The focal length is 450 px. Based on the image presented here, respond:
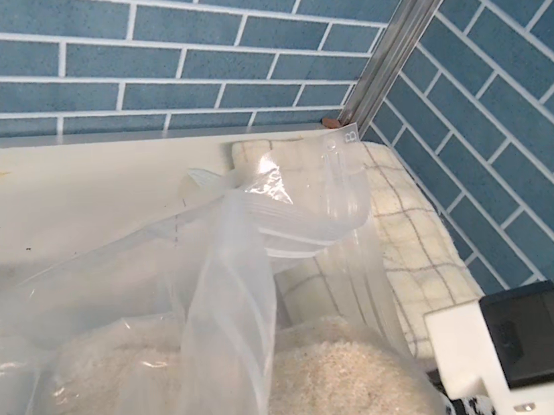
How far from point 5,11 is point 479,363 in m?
0.41

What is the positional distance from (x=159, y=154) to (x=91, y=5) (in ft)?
0.49

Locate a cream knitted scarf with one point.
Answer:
(351, 411)

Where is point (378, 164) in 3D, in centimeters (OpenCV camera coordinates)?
(11.4, -4.4, 52.9)

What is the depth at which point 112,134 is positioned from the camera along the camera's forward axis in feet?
1.63

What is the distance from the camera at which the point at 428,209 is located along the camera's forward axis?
505 millimetres

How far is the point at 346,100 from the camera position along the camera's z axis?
2.232 ft

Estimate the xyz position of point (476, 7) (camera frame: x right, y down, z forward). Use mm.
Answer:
(220, -206, 526)

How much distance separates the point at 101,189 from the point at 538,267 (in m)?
0.47

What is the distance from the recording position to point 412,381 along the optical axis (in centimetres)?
17.3

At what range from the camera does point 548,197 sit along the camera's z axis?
19.64 inches

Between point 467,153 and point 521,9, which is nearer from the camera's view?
point 521,9

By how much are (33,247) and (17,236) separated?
1.7 centimetres

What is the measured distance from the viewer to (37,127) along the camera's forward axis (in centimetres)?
45.4

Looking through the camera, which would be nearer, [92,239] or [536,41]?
[92,239]

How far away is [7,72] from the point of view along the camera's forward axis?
1.310 ft

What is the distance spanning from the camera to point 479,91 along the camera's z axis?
53.8 cm
